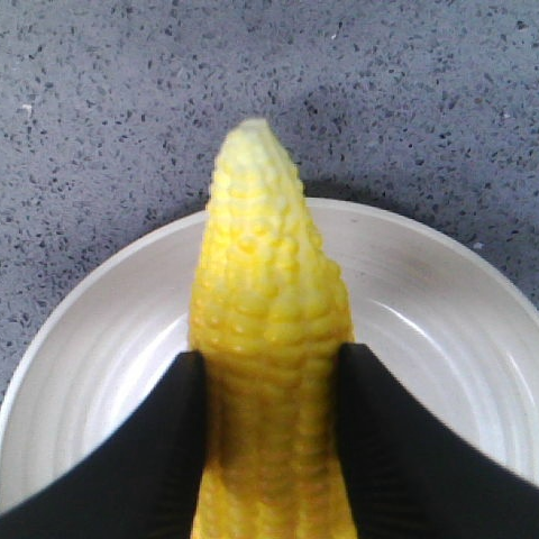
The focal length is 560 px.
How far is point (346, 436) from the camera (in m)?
0.082
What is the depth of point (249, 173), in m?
0.111
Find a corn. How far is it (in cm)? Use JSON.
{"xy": [271, 319], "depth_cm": 10.7}
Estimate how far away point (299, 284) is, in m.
0.109
